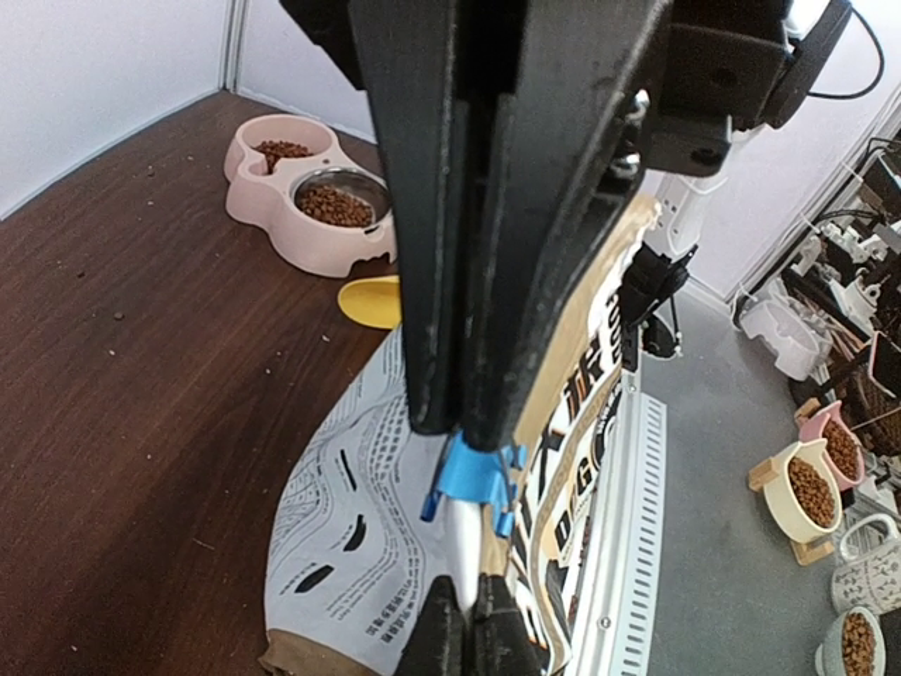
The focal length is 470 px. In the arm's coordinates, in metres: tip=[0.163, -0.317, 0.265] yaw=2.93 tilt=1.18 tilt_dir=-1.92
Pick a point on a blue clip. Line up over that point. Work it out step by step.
Blue clip: at (473, 475)
Spot straight below the gripper: (355, 665)
Offset right in the image ≈ -0.004 m
Offset up in the image ≈ 0.021 m
Image right, in the arm's axes = (cos(yaw), sin(yaw)) = (cos(2.93), sin(2.93)) = (-0.978, 0.210)
Image up, in the arm's axes = (-sin(yaw), cos(yaw)) = (-0.210, -0.978)
Move = offset right × image right + offset up × image up = -0.004 × (-0.978, 0.210) + 0.021 × (-0.210, -0.978) = (0.000, -0.021) m
Target = tip + move = (0.163, -0.317) + (0.000, -0.021) = (0.163, -0.338) m
Distance to move = √(0.000² + (-0.021)²) = 0.021 m
Lined up already (within 0.02 m)? 0.021 ≥ 0.02, so no
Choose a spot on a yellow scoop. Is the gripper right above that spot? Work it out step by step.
Yellow scoop: at (370, 302)
Spot straight below the gripper: (355, 665)
Offset right in the image ≈ -0.029 m (measured parallel to the ground, though from here the point appears right of the landing spot)
Offset up in the image ≈ 0.306 m
Image right, in the arm's axes = (cos(yaw), sin(yaw)) = (cos(2.93), sin(2.93)) = (-0.978, 0.210)
Image up, in the arm's axes = (-sin(yaw), cos(yaw)) = (-0.210, -0.978)
Move = offset right × image right + offset up × image up = -0.029 × (-0.978, 0.210) + 0.306 × (-0.210, -0.978) = (-0.036, -0.305) m
Target = tip + move = (0.163, -0.317) + (-0.036, -0.305) = (0.127, -0.622) m
Distance to move = √((-0.036)² + (-0.305)²) = 0.307 m
Lined up (within 0.02 m)? 0.307 ≥ 0.02, so no
